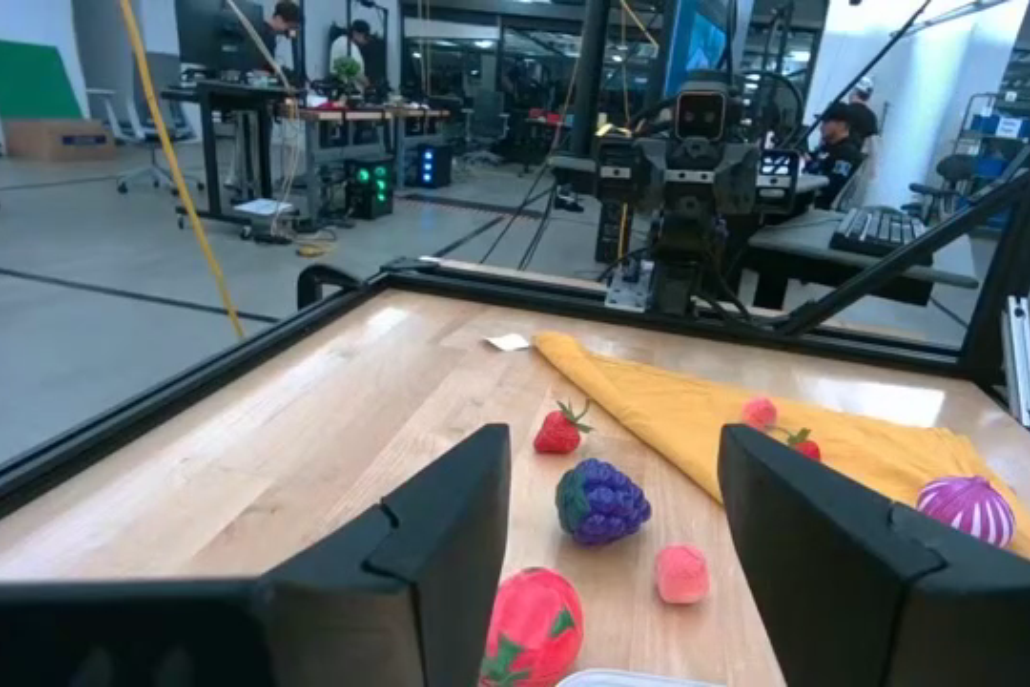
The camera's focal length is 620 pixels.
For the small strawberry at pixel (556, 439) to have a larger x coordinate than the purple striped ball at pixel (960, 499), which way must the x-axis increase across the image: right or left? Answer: Left
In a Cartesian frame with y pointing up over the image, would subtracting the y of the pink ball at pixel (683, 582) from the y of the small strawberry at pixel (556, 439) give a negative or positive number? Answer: Positive
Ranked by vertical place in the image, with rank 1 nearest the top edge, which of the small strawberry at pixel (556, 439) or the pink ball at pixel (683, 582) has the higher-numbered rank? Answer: The pink ball
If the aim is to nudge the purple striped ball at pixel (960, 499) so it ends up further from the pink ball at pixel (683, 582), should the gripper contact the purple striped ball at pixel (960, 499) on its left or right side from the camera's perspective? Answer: Left
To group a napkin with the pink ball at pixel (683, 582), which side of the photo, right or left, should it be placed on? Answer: Right
